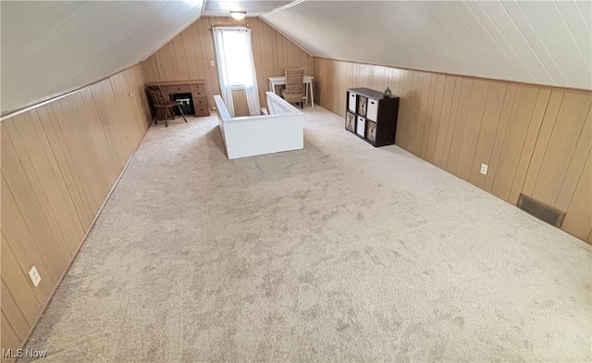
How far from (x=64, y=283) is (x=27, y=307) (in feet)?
1.19

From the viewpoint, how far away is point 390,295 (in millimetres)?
1845

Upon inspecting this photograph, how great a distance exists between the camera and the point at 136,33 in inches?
110

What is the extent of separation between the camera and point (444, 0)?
88.8 inches

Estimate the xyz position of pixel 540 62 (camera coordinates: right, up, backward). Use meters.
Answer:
(1.83, 0.89, -2.17)

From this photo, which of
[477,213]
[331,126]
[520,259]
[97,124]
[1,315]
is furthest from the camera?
[331,126]

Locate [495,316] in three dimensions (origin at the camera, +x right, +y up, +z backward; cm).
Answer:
(116, -78, -168)

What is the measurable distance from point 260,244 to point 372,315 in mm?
1031

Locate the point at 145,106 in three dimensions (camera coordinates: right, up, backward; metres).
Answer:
(-3.06, 1.52, -5.89)

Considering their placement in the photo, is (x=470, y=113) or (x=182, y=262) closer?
(x=182, y=262)

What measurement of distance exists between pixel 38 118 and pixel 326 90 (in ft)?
18.7

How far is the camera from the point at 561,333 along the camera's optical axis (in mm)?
1573

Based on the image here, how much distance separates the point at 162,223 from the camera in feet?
8.80

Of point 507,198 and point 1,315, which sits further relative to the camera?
point 507,198

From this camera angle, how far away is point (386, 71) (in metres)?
4.43

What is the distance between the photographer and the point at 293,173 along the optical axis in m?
3.62

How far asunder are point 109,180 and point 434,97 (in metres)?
3.96

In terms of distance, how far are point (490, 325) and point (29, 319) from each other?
264cm

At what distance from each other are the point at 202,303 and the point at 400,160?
305cm

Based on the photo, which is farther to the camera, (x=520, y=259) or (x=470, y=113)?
(x=470, y=113)

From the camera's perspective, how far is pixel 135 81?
5.33m

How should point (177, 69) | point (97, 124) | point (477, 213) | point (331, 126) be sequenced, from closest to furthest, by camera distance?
point (477, 213)
point (97, 124)
point (331, 126)
point (177, 69)

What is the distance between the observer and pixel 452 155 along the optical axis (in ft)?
11.2
